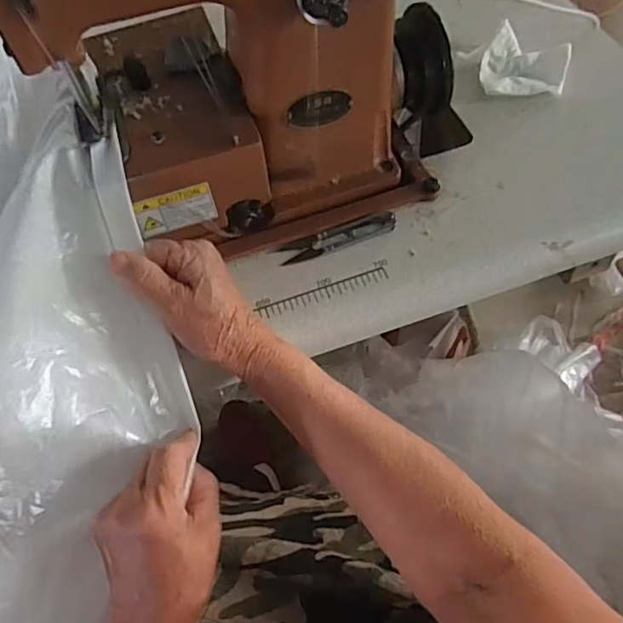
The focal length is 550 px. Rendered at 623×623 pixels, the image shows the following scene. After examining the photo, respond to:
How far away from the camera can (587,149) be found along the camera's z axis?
1.676 ft

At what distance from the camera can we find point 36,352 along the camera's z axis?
0.338m

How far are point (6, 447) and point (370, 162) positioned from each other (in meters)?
0.348

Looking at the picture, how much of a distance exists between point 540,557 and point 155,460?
23.0cm

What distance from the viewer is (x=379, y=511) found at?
34.3cm

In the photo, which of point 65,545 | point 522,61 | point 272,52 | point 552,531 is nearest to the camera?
point 65,545

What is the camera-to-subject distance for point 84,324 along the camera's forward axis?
36.9 cm

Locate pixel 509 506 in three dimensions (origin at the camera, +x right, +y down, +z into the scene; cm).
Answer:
(26.9, 26.6, 75.0)

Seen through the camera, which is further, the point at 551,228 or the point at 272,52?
the point at 551,228

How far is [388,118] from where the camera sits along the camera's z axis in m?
0.476

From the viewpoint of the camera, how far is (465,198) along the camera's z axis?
48.5cm

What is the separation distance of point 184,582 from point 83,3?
0.344m

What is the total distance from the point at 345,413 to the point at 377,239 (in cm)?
16.9

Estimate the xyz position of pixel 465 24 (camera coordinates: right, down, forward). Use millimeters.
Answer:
(174, -326, 626)

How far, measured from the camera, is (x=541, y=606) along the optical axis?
28.2 cm

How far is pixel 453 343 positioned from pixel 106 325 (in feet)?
2.350

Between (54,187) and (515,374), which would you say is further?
(515,374)

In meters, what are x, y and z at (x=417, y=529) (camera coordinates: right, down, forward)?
(0.063, 0.130, 0.329)

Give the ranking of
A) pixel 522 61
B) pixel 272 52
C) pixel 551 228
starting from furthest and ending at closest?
pixel 522 61 → pixel 551 228 → pixel 272 52

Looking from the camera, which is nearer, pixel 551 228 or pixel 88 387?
pixel 88 387

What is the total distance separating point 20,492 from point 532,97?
0.546 m

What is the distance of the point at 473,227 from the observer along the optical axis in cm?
46.4

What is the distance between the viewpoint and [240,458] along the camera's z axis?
908mm
